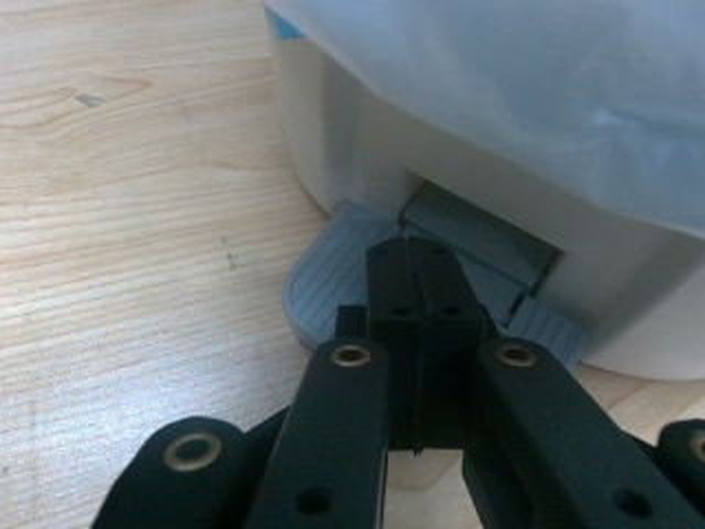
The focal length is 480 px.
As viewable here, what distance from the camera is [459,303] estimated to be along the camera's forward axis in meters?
0.080

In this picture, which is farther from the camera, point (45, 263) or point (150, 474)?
point (45, 263)

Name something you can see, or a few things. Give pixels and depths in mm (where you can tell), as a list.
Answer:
- grey ribbed foot pedal (335, 283): 101 mm
- white bin (465, 142)

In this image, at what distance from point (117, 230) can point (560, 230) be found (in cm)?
11.7

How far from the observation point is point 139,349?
11.7 centimetres

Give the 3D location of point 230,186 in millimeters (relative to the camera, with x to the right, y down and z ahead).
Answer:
(-38, -24, 150)

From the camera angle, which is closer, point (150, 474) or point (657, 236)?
point (150, 474)

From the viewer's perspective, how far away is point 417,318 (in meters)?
0.077

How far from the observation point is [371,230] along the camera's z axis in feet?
0.368

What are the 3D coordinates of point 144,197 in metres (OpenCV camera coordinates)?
(-0.063, -0.020, 0.145)

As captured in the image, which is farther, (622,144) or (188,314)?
(188,314)

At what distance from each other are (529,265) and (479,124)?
35 mm

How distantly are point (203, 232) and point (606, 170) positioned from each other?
105 mm

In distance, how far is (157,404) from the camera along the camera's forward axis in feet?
0.360

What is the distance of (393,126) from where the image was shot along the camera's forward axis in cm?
10.5

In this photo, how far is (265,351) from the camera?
0.118 metres

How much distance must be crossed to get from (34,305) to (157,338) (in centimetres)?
3.4

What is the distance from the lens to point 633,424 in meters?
0.112
